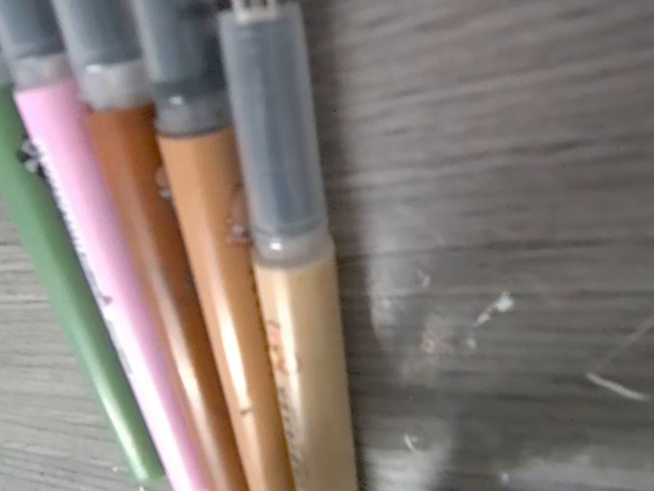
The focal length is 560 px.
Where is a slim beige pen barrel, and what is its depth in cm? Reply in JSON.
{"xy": [299, 302], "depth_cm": 7.8}
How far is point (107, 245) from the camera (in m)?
0.091
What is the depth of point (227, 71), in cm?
7.0
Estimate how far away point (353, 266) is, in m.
0.085
